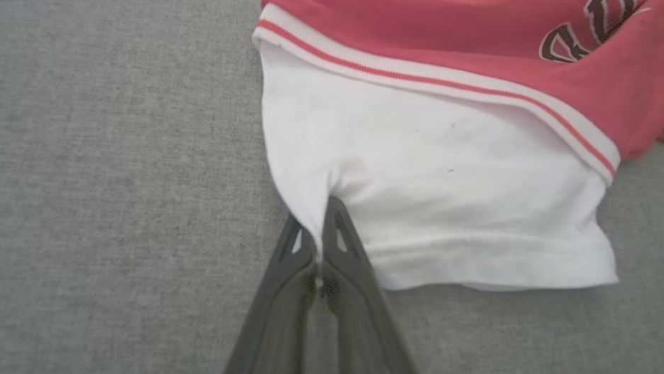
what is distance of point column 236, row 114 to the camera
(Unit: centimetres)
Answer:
12.6 cm
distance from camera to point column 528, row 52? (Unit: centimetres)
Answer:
16.7 cm
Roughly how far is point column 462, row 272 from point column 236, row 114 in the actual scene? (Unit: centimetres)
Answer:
9.6 cm
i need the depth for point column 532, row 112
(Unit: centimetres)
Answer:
14.2 cm
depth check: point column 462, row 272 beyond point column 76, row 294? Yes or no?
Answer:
Yes
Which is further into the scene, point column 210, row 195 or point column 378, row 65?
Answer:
Point column 378, row 65
